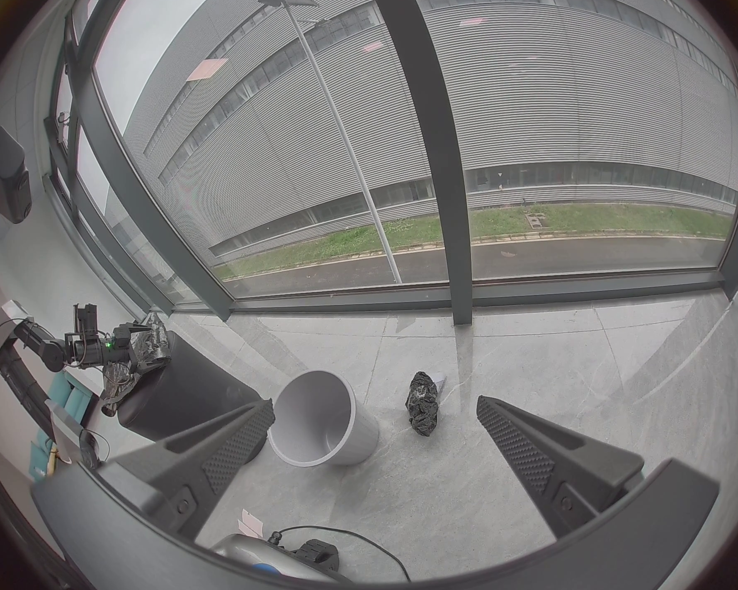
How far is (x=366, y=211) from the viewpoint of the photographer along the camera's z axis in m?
0.656

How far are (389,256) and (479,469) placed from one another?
0.705m

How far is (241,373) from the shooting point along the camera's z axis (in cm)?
91.9

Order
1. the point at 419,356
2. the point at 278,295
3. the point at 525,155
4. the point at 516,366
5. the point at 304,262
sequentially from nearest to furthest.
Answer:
the point at 525,155, the point at 516,366, the point at 419,356, the point at 304,262, the point at 278,295

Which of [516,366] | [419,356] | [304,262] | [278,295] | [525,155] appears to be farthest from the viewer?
[278,295]

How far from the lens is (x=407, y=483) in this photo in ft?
1.428

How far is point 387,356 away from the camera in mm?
732

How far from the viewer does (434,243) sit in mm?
684

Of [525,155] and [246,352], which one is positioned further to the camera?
[246,352]

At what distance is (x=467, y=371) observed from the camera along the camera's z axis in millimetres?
592

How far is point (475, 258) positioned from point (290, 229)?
2.257 ft

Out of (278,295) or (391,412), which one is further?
(278,295)

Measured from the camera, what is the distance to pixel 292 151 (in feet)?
1.832

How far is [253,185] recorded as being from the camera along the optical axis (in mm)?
674

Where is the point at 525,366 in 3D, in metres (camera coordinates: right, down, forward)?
(0.458, 0.209, 0.526)

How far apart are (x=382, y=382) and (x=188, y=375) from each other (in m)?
0.573

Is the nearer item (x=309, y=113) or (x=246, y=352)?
(x=309, y=113)

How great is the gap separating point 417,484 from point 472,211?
0.748 m

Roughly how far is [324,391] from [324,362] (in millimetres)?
265

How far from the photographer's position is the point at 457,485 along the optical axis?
39.2 cm

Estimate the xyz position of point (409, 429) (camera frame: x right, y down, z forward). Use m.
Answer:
(0.111, 0.376, 0.540)

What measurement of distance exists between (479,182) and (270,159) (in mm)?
637

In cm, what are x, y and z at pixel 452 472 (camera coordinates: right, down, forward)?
(20.5, 44.1, 41.8)
